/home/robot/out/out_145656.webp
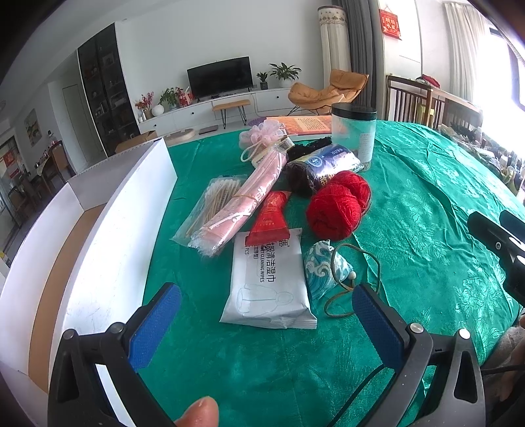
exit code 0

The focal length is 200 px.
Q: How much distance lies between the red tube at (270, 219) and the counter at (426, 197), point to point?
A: 11.0 inches
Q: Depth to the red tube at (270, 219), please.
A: 8.3 inches
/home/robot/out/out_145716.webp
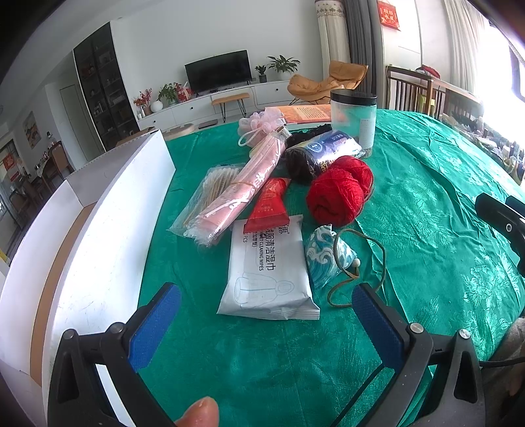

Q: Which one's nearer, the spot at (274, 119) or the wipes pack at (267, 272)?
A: the wipes pack at (267, 272)
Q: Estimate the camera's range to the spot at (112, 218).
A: 6.6 inches
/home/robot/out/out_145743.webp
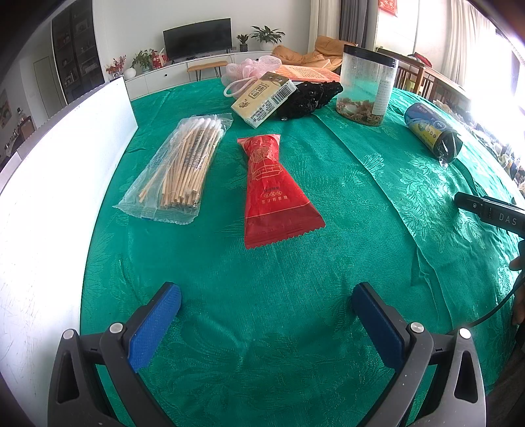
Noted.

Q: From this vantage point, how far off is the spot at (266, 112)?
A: 8.2 inches
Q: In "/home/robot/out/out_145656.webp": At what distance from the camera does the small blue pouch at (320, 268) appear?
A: 6.7 inches
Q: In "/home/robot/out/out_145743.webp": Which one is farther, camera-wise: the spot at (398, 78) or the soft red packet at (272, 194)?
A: the spot at (398, 78)
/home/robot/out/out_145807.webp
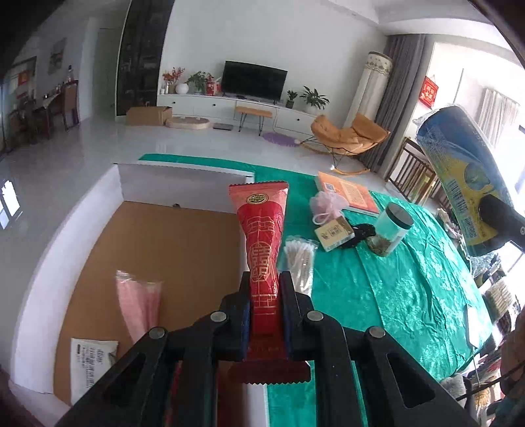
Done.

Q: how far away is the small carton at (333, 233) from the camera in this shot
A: 16.7 inches
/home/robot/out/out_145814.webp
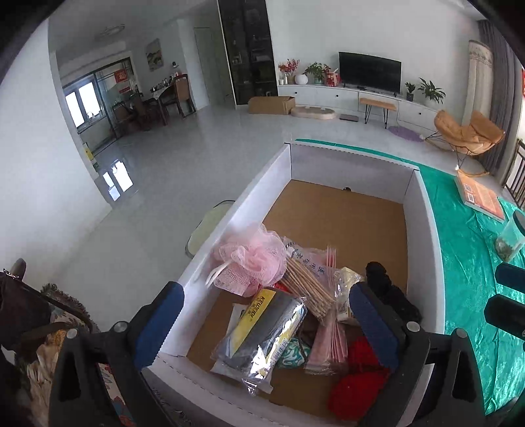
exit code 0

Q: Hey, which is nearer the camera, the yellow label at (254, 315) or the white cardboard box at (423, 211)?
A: the yellow label
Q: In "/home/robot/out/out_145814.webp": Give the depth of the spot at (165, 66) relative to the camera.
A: 111.8 inches
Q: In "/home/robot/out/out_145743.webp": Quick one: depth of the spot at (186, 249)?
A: 5.0 inches
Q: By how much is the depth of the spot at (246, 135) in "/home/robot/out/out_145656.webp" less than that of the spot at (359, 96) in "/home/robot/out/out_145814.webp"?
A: 65.8 inches
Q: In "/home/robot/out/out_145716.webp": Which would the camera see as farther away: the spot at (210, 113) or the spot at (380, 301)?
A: the spot at (210, 113)
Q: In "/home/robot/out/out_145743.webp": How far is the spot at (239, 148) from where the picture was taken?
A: 7.6 inches
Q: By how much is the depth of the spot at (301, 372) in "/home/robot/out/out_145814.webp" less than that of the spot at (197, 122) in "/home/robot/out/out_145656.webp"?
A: 86.8 inches
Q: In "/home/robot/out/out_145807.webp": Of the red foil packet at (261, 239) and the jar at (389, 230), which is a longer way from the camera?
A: the jar
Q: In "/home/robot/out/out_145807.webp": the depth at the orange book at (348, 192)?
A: 24.4 inches
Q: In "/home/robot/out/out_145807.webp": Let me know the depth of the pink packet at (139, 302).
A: 9.6 inches
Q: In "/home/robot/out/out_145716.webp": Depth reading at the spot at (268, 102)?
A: 92.4 inches
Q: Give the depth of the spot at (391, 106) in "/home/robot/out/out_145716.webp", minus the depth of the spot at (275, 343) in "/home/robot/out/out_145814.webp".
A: 62.0 inches
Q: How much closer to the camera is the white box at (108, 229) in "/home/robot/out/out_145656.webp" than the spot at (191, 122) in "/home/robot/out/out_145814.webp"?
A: 108.1 inches
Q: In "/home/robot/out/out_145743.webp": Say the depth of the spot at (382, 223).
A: 5.4 inches
